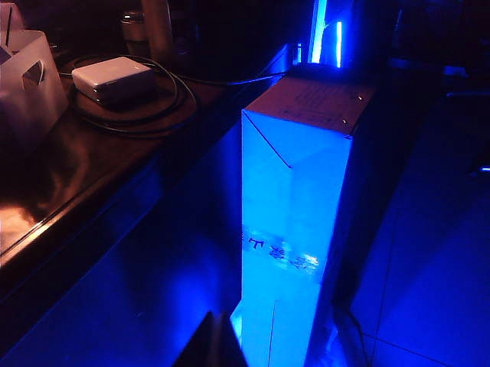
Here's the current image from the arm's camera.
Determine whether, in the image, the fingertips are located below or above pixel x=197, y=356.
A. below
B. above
B. above
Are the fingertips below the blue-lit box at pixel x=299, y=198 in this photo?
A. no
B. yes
B. yes
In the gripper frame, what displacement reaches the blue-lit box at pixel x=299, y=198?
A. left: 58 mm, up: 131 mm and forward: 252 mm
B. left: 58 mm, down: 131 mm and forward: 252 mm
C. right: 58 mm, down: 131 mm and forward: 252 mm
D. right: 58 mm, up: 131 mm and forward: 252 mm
C. right: 58 mm, down: 131 mm and forward: 252 mm
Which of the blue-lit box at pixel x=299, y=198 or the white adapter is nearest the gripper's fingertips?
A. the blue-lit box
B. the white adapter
A. the blue-lit box
